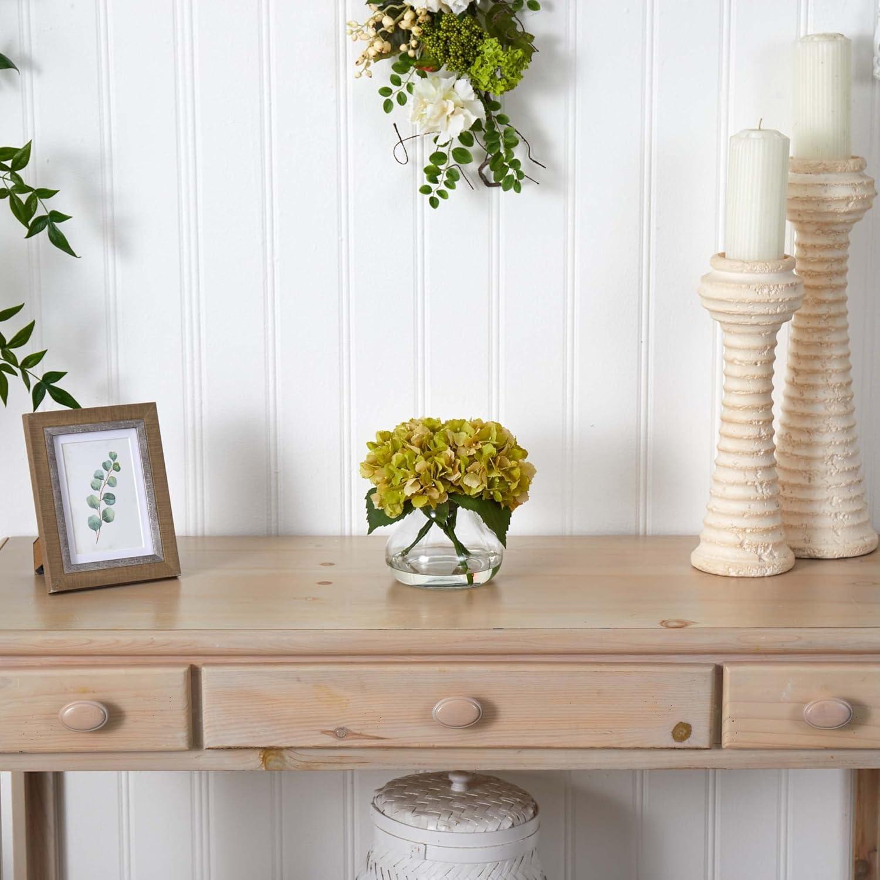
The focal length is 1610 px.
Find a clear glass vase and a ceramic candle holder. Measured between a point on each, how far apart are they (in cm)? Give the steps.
Clear glass vase: pixel (443, 550), depth ~ 187.5 cm
Ceramic candle holder: pixel (746, 420), depth ~ 184.6 cm
Offset across the image ~ 37.8 cm
Depth offset = 187.5 - 184.6 = 2.9 cm
Distance = sqrt(offset across the image**2 + depth offset**2) = sqrt(37.8**2 + 2.9**2) = 37.9 cm
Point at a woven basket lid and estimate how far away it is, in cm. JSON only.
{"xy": [456, 802], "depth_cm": 190.0}
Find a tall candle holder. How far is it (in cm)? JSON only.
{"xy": [823, 367], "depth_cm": 190.1}
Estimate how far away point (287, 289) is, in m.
2.010
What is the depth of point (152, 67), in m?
1.967
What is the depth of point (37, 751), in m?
1.697
